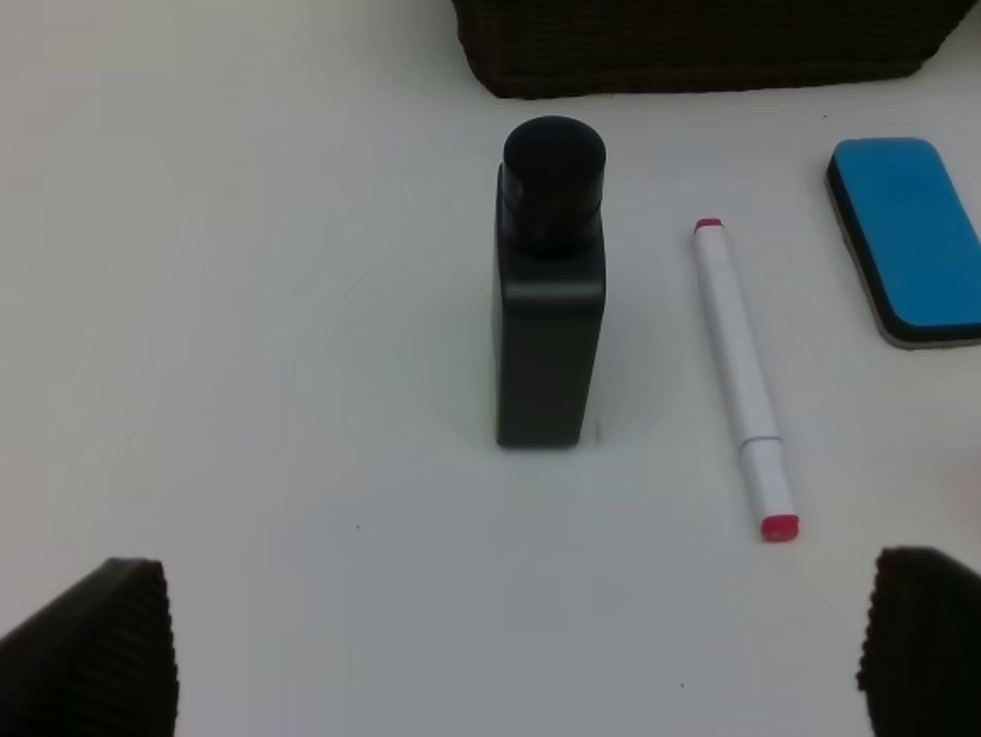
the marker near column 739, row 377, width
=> Approximately 17 mm
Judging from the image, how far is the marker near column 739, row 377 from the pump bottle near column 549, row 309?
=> Approximately 123 mm
